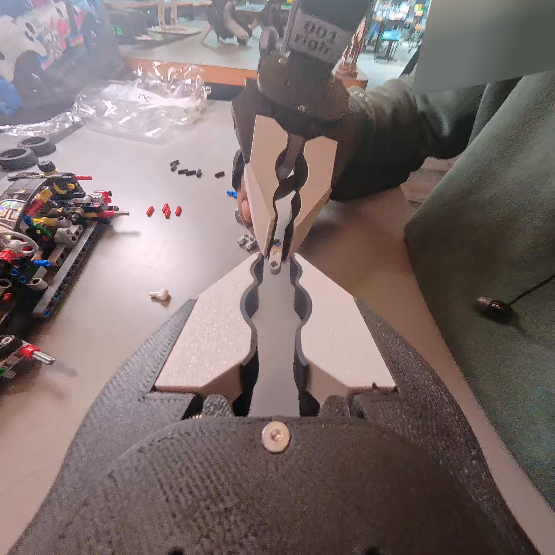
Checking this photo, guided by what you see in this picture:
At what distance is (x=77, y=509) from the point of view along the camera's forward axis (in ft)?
0.134

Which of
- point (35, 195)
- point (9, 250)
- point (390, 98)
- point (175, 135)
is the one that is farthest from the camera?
point (175, 135)

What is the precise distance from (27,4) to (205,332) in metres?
0.658

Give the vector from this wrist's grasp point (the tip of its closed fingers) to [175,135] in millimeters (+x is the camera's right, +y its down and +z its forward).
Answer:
(-192, -252, 284)

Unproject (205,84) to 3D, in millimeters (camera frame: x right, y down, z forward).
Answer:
(-175, -472, 570)

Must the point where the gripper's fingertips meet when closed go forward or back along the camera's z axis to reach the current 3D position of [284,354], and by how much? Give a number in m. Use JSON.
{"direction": "forward", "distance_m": 0.032}

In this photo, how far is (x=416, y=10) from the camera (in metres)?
3.737

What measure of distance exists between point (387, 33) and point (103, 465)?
616.2 centimetres

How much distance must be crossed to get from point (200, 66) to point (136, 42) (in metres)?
0.314

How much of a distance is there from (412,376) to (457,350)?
0.547 feet

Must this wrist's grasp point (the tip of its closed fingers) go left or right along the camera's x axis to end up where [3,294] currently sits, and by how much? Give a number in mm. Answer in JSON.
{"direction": "left", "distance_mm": 208}

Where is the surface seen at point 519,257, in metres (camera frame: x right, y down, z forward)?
(0.168, -0.014, 0.162)

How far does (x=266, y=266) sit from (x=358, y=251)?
10.8cm

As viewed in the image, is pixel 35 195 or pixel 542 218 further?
pixel 35 195

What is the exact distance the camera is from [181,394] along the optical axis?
0.206ft

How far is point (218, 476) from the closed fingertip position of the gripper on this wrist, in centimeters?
12.1

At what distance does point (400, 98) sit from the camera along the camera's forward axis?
0.973 ft

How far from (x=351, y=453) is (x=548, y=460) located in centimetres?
18.4

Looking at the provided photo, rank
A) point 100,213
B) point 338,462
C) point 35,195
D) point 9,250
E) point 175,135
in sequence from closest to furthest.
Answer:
point 338,462, point 9,250, point 35,195, point 100,213, point 175,135

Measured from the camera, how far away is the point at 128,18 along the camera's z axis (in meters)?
0.621

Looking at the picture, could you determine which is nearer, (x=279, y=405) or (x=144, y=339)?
(x=279, y=405)

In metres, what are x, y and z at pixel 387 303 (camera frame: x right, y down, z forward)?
(0.105, 0.025, 0.222)

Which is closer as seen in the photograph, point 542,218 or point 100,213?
point 542,218

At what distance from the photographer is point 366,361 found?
0.071 metres

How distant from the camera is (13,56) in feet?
1.243

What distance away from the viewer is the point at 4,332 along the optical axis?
164mm

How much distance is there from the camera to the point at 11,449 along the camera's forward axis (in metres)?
0.138
